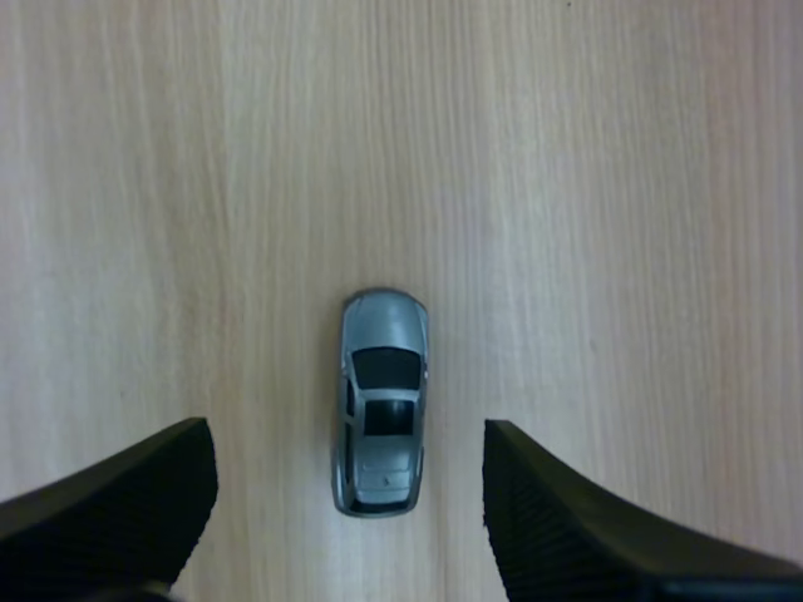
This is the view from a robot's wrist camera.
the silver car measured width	1 inch.
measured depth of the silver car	5 inches.
